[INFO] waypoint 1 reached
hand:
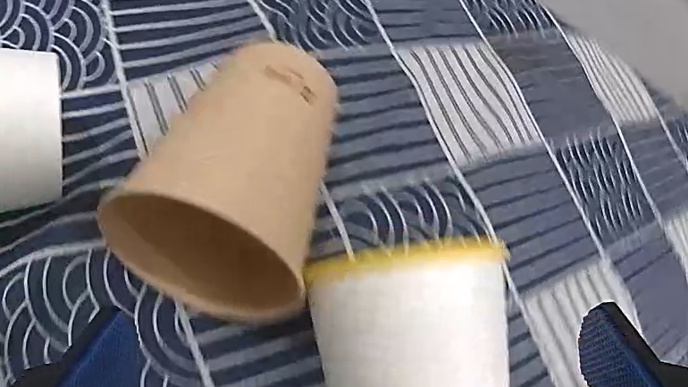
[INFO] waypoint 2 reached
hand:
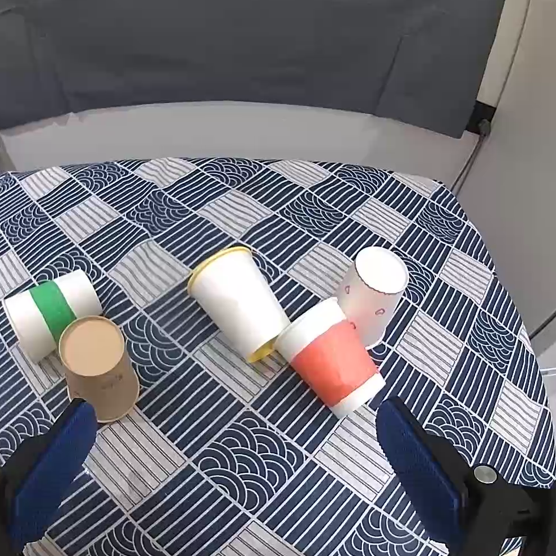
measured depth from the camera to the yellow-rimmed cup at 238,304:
30.1 cm
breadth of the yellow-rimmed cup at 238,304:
6.0 cm
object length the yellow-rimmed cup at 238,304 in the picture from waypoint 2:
9.5 cm
